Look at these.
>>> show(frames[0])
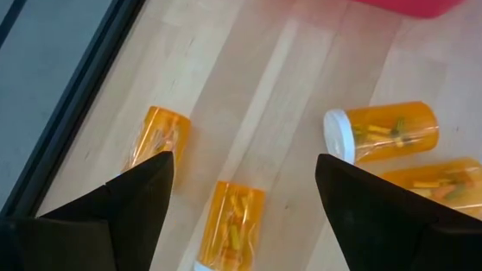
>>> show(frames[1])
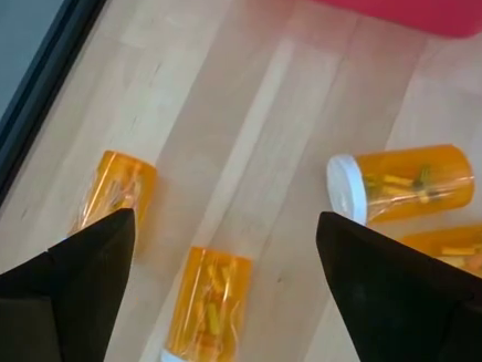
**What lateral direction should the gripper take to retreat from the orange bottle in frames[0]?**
Left

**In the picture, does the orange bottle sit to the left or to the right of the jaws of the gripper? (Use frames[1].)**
Right

